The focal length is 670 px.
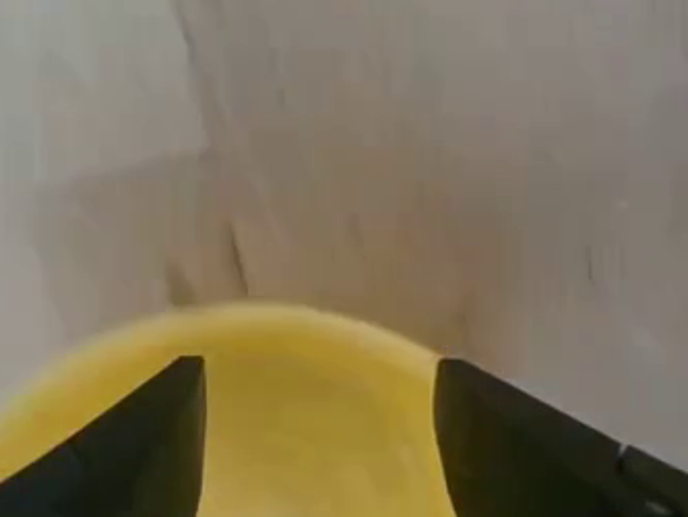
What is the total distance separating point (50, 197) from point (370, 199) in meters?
0.072

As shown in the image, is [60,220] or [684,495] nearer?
[684,495]

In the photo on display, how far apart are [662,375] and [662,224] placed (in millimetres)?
32

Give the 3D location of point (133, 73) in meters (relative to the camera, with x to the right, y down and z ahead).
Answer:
(-0.045, -0.039, 0.140)

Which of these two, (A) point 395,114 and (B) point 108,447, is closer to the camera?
(B) point 108,447

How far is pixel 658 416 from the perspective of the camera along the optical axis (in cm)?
15.1

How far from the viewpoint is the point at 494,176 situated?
0.462 feet

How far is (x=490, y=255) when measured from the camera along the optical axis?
0.144 m

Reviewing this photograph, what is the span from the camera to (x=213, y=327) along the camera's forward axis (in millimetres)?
153

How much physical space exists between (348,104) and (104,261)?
0.214 feet

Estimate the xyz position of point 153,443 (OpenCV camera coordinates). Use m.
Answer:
(-0.021, 0.020, 0.071)

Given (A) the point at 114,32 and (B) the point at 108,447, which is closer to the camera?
(B) the point at 108,447

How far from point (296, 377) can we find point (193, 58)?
73 mm

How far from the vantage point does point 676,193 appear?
0.457ft

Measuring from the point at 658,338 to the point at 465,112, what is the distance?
61 mm

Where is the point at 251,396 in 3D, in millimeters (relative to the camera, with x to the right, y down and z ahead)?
(-22, 32, 156)

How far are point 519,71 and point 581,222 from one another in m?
0.032

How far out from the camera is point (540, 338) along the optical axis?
148 mm

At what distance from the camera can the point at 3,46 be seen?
140 millimetres

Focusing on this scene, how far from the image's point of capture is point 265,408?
0.157 m

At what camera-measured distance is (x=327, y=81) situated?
13.8 cm
